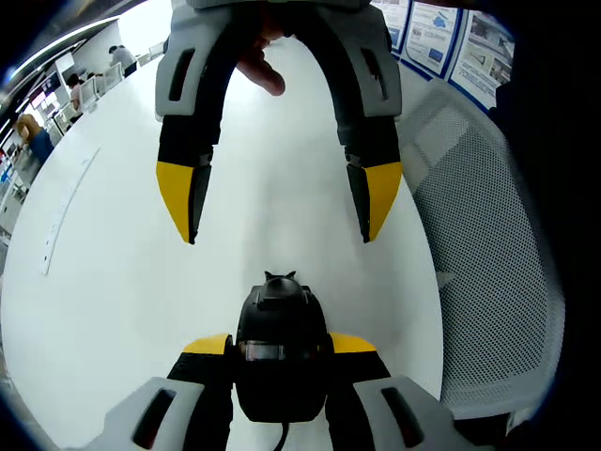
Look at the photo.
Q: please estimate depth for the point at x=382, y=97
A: 0.066 m
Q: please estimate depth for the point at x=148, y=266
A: 0.164 m
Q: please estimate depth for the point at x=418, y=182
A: 0.247 m
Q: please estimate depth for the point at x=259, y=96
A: 0.311 m
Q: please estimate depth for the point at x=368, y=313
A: 0.159 m
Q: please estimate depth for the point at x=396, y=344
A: 0.146 m
